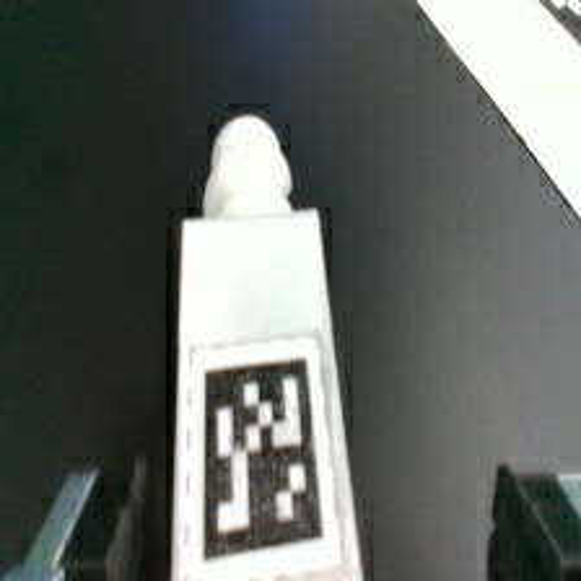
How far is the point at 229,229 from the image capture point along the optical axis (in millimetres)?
91

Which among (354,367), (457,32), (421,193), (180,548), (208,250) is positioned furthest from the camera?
(457,32)

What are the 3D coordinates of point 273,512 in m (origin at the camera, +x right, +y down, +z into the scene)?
(-0.004, 0.022, 0.070)

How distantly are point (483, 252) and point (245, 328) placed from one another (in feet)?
0.290

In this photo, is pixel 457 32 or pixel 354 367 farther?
pixel 457 32

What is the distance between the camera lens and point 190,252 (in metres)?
0.088

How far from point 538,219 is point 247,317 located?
0.110 m

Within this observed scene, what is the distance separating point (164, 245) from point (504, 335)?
4.11 inches

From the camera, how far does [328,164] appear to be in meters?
0.144

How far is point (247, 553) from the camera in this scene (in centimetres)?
6.7

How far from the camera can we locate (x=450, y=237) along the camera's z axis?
0.445 ft

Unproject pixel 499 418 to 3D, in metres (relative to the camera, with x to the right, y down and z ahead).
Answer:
(0.056, 0.020, 0.113)

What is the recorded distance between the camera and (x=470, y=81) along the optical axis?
16.5 cm

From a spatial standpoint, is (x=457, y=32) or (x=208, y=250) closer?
(x=208, y=250)

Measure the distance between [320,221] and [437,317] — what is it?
40 millimetres

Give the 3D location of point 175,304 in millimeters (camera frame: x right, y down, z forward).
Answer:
(-35, 3, 120)

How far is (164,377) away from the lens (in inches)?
4.40

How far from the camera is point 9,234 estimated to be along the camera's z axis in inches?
4.97

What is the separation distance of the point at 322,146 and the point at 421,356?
2.21 inches

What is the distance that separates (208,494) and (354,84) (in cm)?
11.8

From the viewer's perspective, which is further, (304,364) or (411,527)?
(411,527)

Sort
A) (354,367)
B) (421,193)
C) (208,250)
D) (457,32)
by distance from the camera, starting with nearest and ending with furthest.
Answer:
(208,250) → (354,367) → (421,193) → (457,32)

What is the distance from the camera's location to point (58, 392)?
0.109 metres
